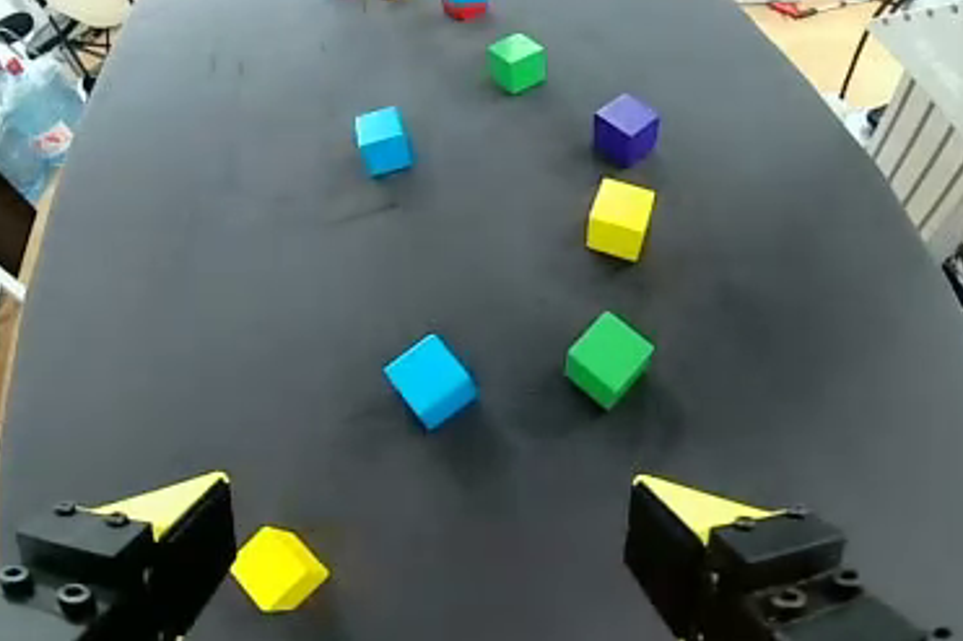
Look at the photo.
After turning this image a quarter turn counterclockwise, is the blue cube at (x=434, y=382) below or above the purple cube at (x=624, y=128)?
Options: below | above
below
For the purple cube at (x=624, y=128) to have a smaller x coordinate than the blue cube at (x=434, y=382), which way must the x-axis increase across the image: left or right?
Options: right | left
left
